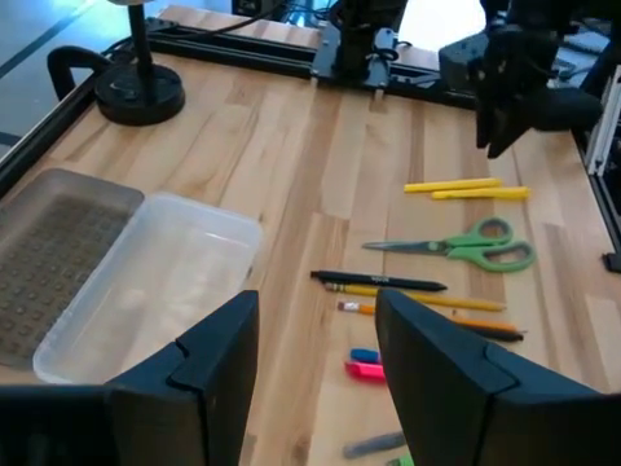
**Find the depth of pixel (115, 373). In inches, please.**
13.9 in

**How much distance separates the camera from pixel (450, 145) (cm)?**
63.4 cm

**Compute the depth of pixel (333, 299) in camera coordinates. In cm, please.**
43.4 cm

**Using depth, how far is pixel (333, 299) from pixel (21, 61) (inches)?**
101.7 in

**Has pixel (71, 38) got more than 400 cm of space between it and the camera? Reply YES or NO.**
NO

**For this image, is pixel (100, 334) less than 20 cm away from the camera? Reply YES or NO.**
NO

